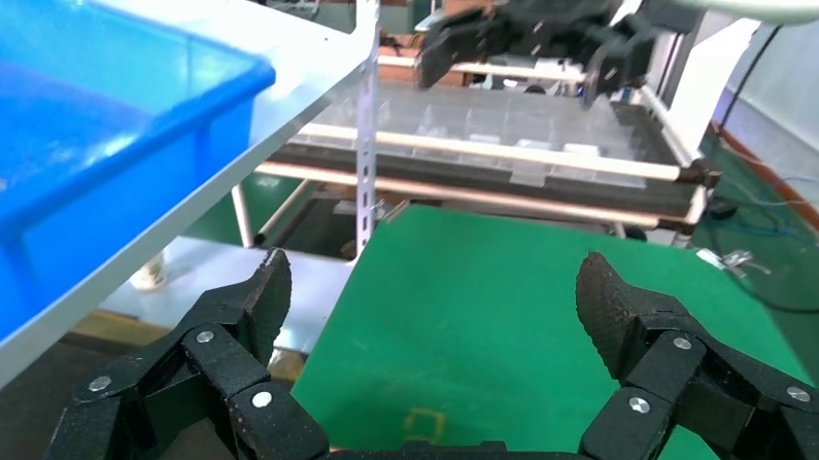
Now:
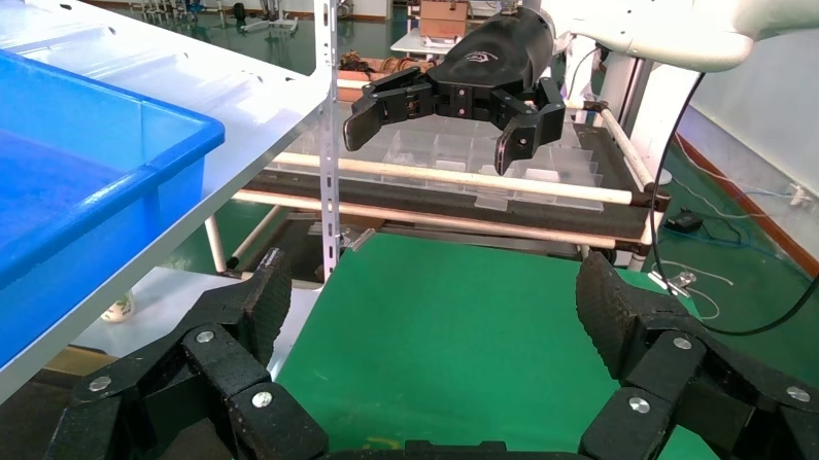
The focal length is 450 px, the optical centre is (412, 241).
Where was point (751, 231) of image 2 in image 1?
[789, 218]
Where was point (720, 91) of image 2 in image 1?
[762, 70]
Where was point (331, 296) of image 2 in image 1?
[365, 269]
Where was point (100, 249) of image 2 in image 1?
[150, 187]
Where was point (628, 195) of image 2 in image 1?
[676, 170]
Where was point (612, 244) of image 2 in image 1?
[655, 223]
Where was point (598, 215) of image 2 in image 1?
[640, 192]
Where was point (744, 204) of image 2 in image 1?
[782, 191]
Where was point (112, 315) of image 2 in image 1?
[144, 284]
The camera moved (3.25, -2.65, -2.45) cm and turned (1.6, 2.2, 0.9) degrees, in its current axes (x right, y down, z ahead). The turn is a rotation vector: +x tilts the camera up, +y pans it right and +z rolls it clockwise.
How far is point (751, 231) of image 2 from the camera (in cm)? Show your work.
Match in image 1: (789, 218)
Lens distortion: small
Corrected for the turn = (789, 218) rotated by (-1.6, -2.2, -0.9) degrees = (760, 225)
Parallax in x = 760 - 751 = 9 px, too small to triangulate
Depth ~ 257.2 cm
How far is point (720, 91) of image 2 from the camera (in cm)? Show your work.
Match in image 1: (762, 70)
Lens distortion: small
Corrected for the turn = (762, 70) rotated by (-1.6, -2.2, -0.9) degrees = (729, 84)
Parallax in x = 729 - 720 = 9 px, too small to triangulate
Depth ~ 307.9 cm
